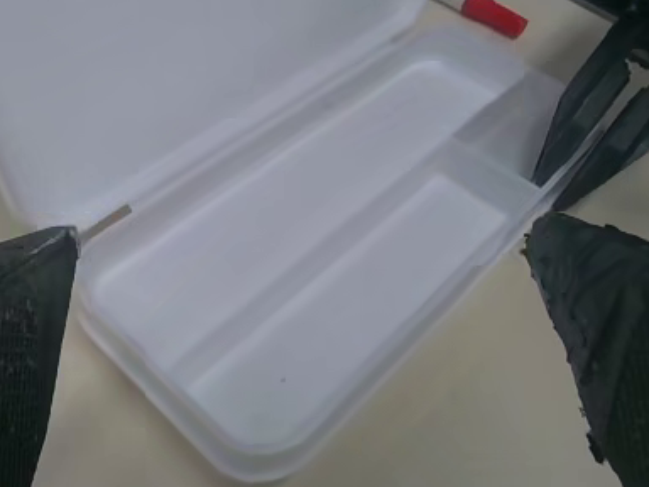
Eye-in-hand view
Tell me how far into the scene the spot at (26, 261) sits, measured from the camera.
81 millimeters
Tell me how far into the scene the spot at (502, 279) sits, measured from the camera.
257 millimeters
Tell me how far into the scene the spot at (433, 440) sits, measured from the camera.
215 millimeters
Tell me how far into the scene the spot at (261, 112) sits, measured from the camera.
289 millimeters
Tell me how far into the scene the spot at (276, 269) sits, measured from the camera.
245 millimeters
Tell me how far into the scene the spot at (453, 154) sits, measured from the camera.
294 millimeters
